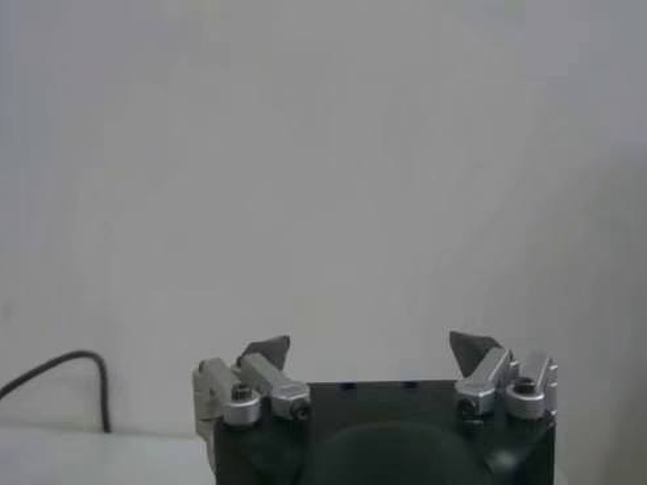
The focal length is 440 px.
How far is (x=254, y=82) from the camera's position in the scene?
1.379 ft

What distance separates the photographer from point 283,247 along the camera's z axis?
0.446m

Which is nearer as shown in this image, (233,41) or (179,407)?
(233,41)

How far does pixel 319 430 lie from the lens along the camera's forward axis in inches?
5.47

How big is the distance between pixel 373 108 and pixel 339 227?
120mm

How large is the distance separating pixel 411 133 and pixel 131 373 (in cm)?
38.5

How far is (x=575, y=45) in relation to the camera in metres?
0.401

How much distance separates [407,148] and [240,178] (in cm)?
16.7

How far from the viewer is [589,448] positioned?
1.548ft

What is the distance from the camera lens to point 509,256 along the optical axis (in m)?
0.439

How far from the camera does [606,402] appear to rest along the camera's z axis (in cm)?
46.2

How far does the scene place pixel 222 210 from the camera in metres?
0.443

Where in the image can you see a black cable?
(27,377)

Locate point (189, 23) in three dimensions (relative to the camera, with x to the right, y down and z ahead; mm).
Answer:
(-123, -202, 414)

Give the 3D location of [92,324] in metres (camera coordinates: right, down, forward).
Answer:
(-0.238, 0.086, 0.469)

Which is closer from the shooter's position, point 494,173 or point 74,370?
point 494,173

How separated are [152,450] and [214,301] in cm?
16.8
